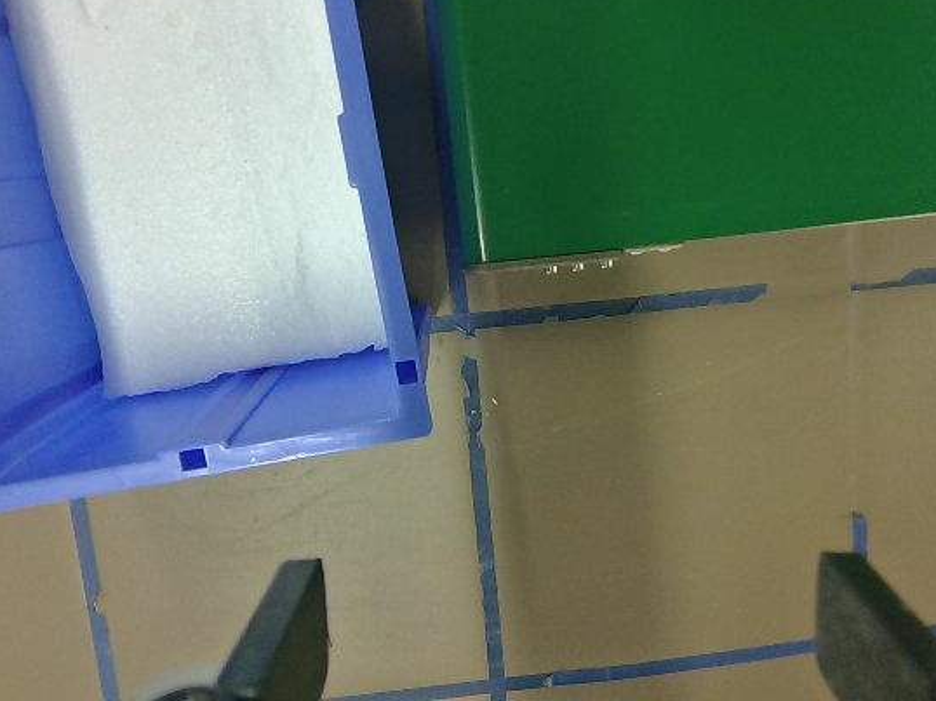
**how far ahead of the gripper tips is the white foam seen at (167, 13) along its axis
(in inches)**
10.8 inches

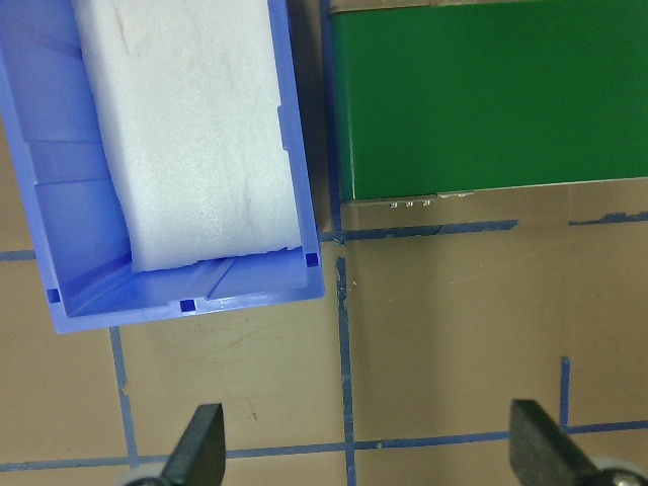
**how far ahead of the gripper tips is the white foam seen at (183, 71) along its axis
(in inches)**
10.9 inches

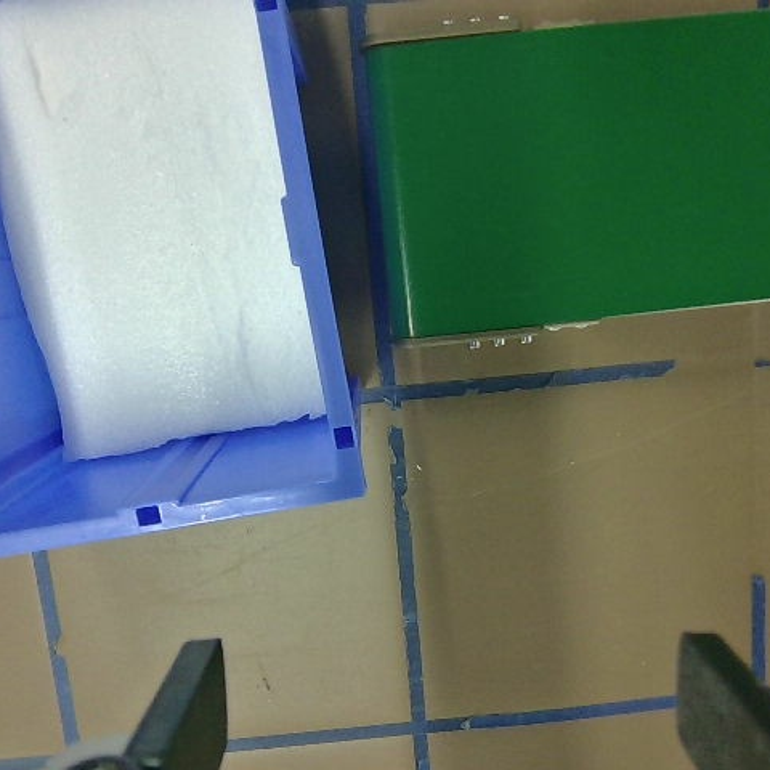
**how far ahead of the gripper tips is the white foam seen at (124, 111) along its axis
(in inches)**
10.8 inches

